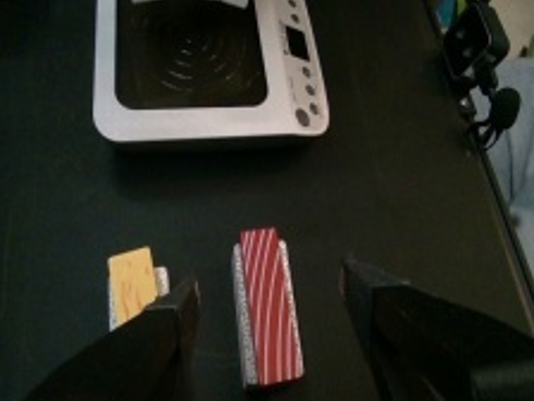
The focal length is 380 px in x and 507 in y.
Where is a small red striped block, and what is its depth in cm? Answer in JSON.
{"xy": [268, 309], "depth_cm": 22.8}
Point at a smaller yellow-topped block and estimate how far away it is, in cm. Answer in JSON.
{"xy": [144, 285], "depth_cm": 21.2}
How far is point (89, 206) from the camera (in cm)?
25.5
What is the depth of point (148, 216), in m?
0.261
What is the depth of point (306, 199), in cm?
29.2
